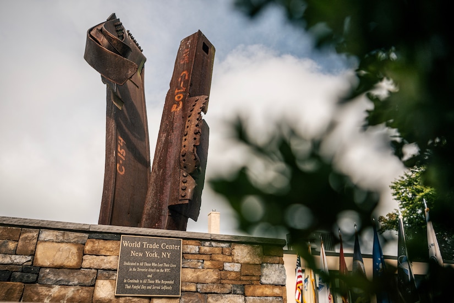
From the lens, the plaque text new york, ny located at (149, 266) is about 431.9 cm away.
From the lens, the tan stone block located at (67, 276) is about 407.8 cm away.
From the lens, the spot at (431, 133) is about 208.6 cm away.
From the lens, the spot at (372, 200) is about 210.1 cm away.
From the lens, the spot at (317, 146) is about 210.2 cm away.
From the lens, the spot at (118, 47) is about 510.5 cm away.
